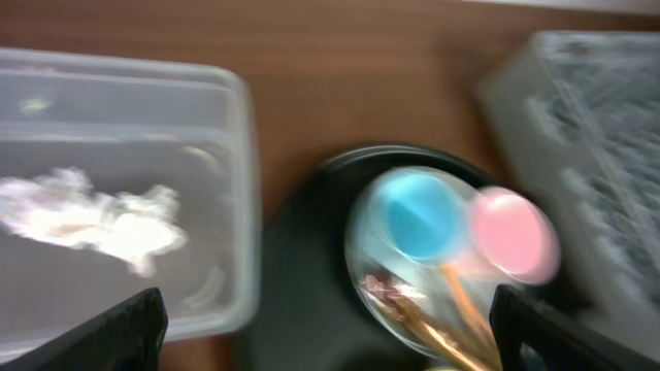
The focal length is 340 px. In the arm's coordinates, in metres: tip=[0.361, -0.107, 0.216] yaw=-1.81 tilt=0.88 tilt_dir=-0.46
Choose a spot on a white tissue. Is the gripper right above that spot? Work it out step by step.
White tissue: pixel (120, 225)
Going straight down, the gripper lands at: (263, 318)
Gap right in the picture: about -0.116 m
Gap up in the picture: about 0.063 m
Picture right, in the arm's axes = (cos(yaw), sin(yaw)) = (cos(-1.81), sin(-1.81)) = (-0.237, -0.972)
Picture up, in the arm's axes = (-sin(yaw), cos(yaw)) = (0.972, -0.237)
Move = gap right * picture right + gap up * picture up = -0.116 * (-0.237, -0.972) + 0.063 * (0.972, -0.237) = (0.089, 0.098) m
Goal = tip + move = (0.361, -0.107) + (0.089, 0.098) = (0.450, -0.009) m
Distance to move = sqrt(0.089^2 + 0.098^2) = 0.132 m
Lined up (within 0.02 m)? 0.132 >= 0.02, so no
